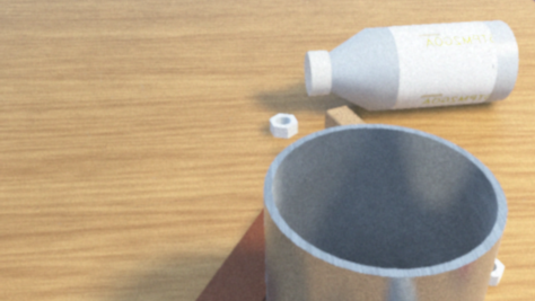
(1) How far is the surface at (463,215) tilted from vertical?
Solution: 0°
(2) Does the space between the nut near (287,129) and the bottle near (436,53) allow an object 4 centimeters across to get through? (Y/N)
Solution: N
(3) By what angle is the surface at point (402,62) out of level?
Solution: 56°
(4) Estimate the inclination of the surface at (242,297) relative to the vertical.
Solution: 90°
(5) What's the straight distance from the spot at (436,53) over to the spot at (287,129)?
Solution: 11 centimeters
